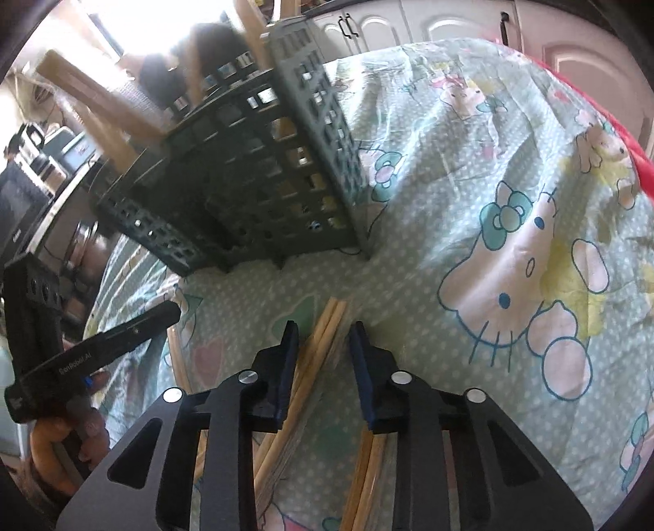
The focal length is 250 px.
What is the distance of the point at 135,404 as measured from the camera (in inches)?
5.98

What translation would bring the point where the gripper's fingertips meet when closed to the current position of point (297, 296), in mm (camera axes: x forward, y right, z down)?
(13, -16, -20)

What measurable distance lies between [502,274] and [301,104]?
0.372 feet

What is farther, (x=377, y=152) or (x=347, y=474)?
(x=377, y=152)

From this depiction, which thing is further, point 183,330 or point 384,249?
point 183,330

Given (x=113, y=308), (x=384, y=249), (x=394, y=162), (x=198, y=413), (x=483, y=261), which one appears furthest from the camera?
(x=113, y=308)

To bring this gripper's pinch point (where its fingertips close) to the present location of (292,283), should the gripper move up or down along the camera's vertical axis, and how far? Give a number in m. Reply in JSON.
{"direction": "up", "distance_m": 0.028}

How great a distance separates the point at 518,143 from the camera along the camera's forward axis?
12.9 centimetres

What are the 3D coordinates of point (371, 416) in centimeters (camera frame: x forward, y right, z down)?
(6.6, 1.4, 4.5)

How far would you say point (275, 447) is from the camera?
94 mm

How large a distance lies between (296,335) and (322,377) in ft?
0.08

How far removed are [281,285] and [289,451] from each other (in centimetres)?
9.5

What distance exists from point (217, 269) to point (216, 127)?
127mm

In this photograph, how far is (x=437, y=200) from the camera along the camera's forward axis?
13.6cm

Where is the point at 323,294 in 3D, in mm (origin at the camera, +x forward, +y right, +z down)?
(136, -1, 14)

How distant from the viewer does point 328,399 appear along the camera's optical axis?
10.6 centimetres

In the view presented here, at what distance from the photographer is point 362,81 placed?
0.26 meters

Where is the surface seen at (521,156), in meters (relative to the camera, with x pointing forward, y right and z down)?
(0.122, 0.138, -0.079)

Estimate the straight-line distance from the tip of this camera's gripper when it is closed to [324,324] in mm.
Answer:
11

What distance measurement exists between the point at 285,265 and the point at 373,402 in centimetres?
10.6

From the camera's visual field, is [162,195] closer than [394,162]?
Yes

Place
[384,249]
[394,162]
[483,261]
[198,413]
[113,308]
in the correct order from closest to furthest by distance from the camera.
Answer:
[198,413], [483,261], [384,249], [394,162], [113,308]

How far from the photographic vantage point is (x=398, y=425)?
0.210ft

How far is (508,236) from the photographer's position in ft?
0.35

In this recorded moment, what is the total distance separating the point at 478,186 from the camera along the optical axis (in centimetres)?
12.8

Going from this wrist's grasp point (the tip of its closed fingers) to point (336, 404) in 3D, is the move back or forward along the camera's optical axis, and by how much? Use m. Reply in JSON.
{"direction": "back", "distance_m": 0.025}

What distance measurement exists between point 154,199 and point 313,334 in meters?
0.12
